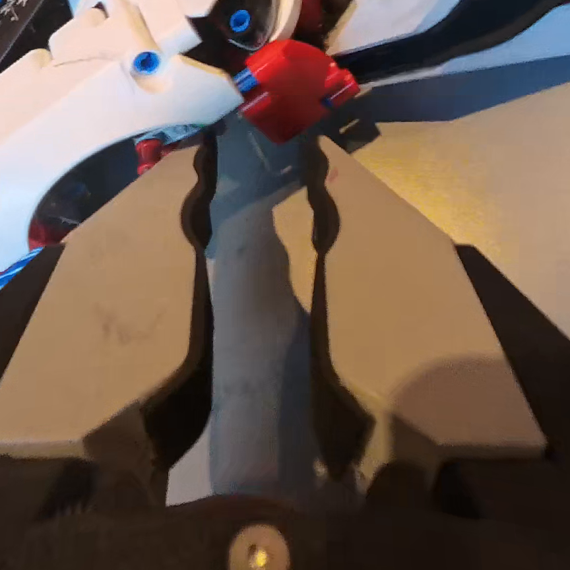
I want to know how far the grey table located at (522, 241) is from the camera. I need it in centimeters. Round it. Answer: 14 centimeters
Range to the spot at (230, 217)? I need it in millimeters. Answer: 161 millimeters
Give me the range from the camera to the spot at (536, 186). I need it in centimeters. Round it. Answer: 14 centimeters
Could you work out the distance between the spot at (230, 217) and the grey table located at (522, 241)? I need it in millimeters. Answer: 81 millimeters
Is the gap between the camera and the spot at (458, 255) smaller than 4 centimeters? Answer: no
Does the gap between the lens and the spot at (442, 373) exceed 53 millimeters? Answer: yes
